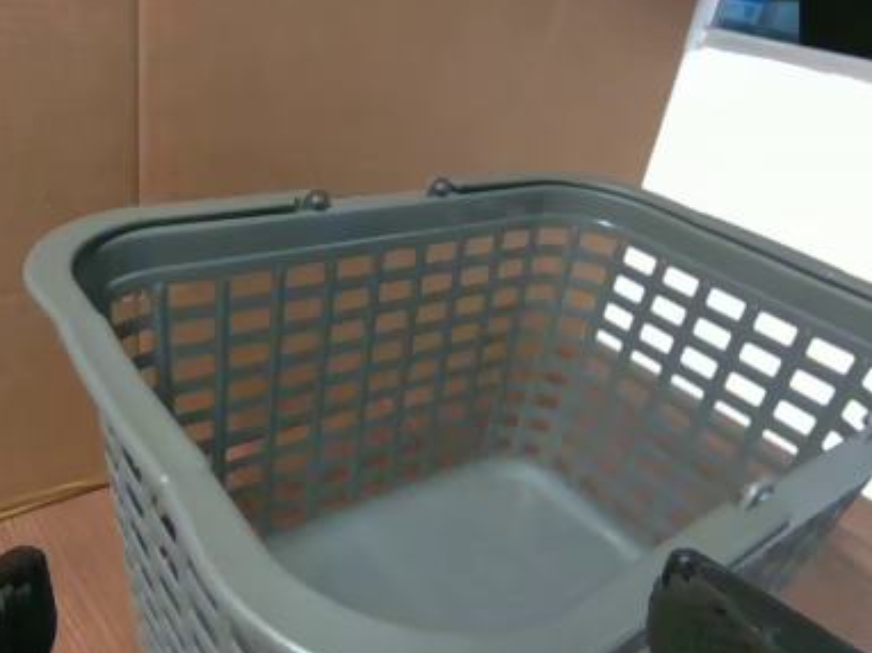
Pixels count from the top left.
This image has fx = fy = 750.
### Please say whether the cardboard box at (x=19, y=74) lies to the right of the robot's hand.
No.

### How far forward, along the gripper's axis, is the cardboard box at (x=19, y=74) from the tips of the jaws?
36.4 cm.

